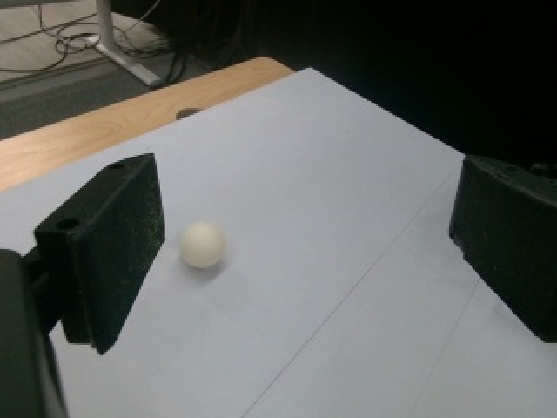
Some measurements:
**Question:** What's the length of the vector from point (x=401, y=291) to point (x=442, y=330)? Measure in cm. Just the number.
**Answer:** 4.9

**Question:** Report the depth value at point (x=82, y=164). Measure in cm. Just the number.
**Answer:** 40.2

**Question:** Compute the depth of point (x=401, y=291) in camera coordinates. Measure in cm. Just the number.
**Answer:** 36.5

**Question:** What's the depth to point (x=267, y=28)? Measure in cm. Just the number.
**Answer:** 159.3

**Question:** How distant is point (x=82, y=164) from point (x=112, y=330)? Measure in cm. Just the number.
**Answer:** 37.5

